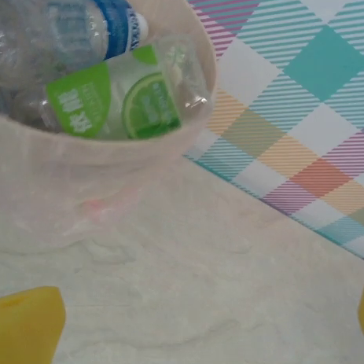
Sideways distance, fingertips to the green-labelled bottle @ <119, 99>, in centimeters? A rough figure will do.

6 centimeters left, roughly.

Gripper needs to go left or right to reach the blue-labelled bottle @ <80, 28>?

Left!

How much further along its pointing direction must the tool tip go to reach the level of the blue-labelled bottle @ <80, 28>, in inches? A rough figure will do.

That'd be 7 inches.

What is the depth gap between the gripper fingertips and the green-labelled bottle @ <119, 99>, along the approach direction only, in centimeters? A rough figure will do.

Still 13 centimeters.

